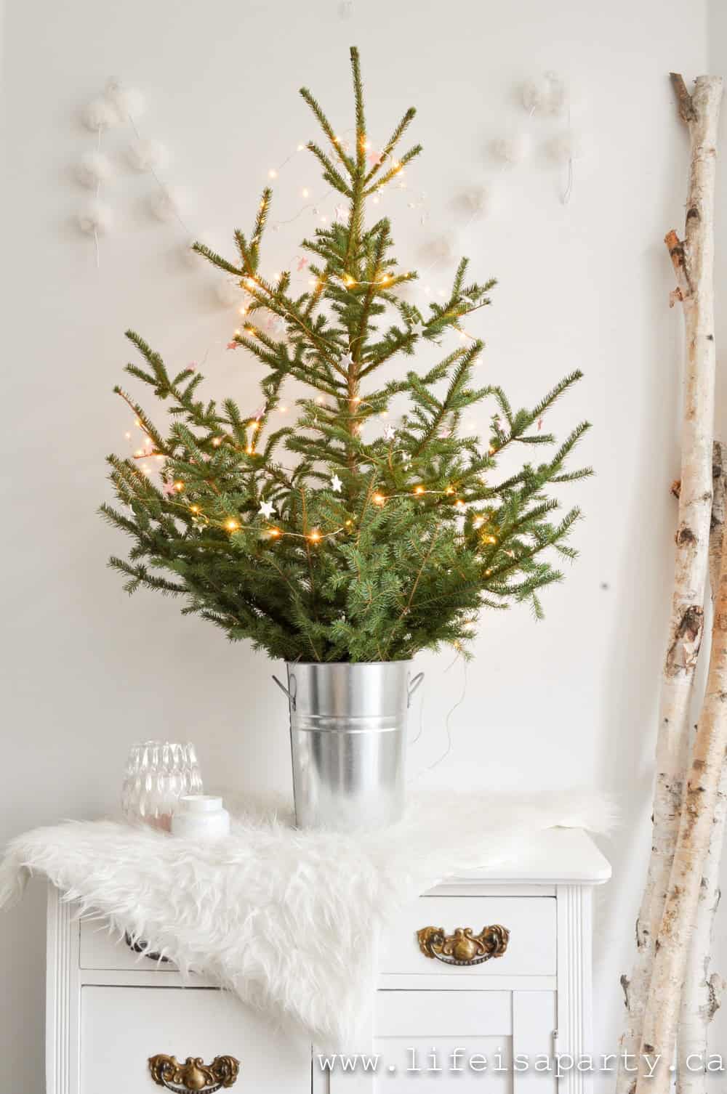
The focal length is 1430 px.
Input: Find the depth of the mini christmas tree at (333,473). Answer in meters.
Output: 1.54
Input: How far is point (612,134) from where the picture was taken? Answer in meters.
Output: 1.82
Input: The galvanized metal bucket at (350,742) is less than 1.1 m from camera, true? (Y/N)
Output: N
Input: Tell me the distance from the camera to point (384,710). Answer in meters.
Output: 1.54
